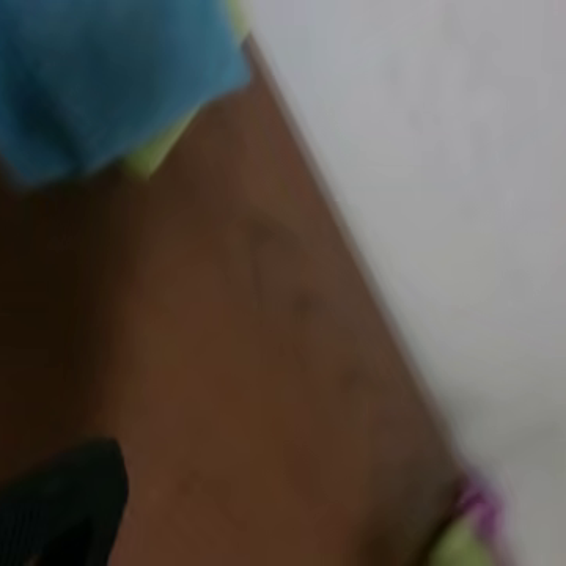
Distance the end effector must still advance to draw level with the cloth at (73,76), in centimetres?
22.1
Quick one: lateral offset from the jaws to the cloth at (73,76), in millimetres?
left by 151
